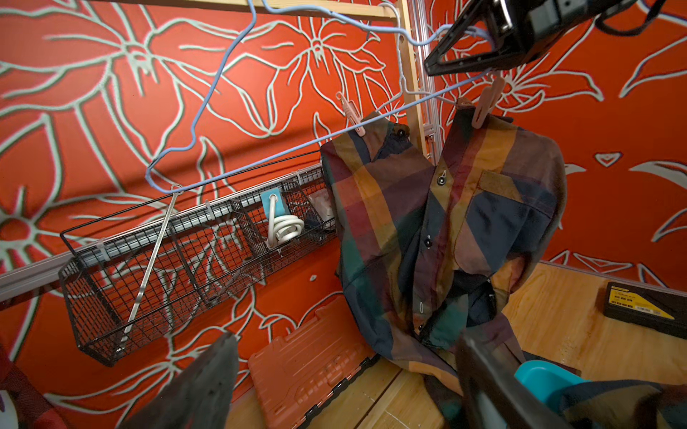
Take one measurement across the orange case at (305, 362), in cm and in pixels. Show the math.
Real span ~ 17.5 cm
Opposite edges: (287, 335), (331, 399)
Apparent span = sqrt((331 - 287)**2 + (399 - 335)**2) = 78 px
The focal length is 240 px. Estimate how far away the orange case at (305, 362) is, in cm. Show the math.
Distance = focal length * real span / apparent span = 240 * 17.5 / 78 = 53.8 cm
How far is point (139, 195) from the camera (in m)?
0.420
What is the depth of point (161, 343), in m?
0.463
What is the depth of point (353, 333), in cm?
53.9
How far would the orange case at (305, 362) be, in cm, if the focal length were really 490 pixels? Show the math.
Distance = focal length * real span / apparent span = 490 * 17.5 / 78 = 109.9 cm
